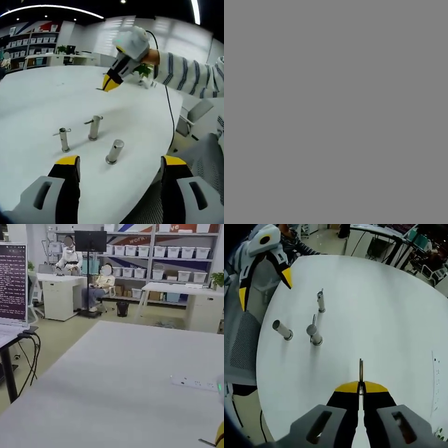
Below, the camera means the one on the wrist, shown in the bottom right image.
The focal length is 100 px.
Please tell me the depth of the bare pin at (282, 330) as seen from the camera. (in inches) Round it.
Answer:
7 inches from the camera.
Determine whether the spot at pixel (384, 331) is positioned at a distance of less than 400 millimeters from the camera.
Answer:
Yes
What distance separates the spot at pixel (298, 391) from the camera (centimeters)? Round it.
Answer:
Roughly 19 centimeters from the viewpoint.
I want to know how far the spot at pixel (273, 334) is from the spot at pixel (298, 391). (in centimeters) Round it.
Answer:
About 15 centimeters.
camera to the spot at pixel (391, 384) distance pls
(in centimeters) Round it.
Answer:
Roughly 20 centimeters from the viewpoint.
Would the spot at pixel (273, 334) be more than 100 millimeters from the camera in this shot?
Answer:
Yes
